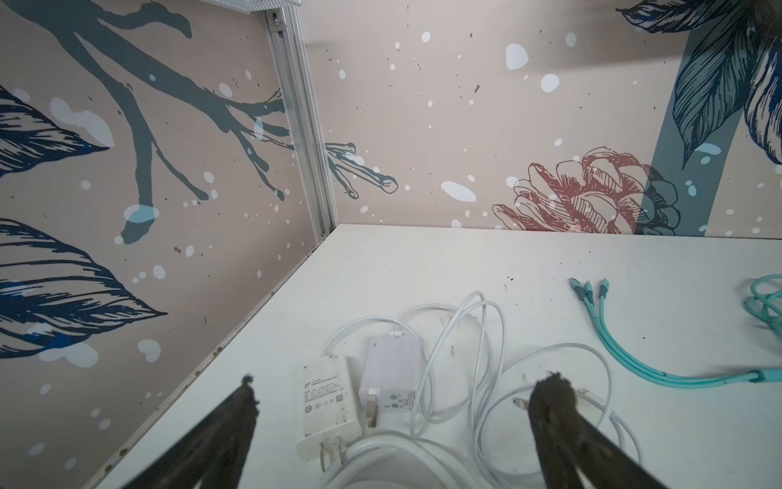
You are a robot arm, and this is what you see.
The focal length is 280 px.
Q: Verify: TCP axis passes within 0.05 m of the white charger block at (395,350).
A: No.
Q: From the camera, how far is the white charger block at (395,350), in metres? A rough figure will do.
A: 0.24 m, roughly.
